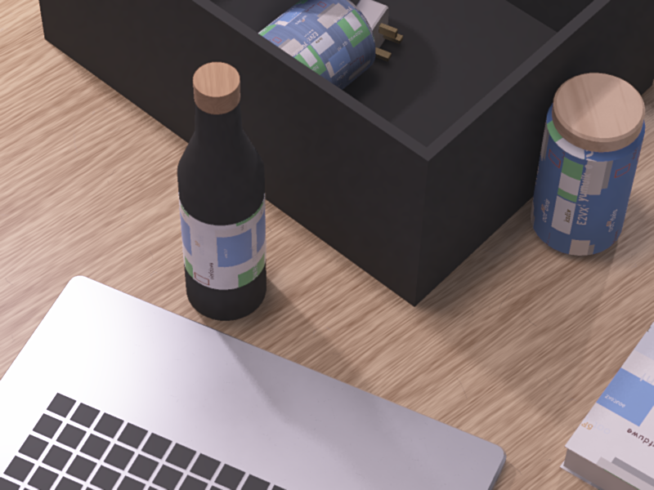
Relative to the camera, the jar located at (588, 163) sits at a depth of 4 feet.
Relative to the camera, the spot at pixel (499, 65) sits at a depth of 5 feet.
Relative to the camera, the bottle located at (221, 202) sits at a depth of 4 feet.
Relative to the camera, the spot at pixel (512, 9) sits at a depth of 5 feet.
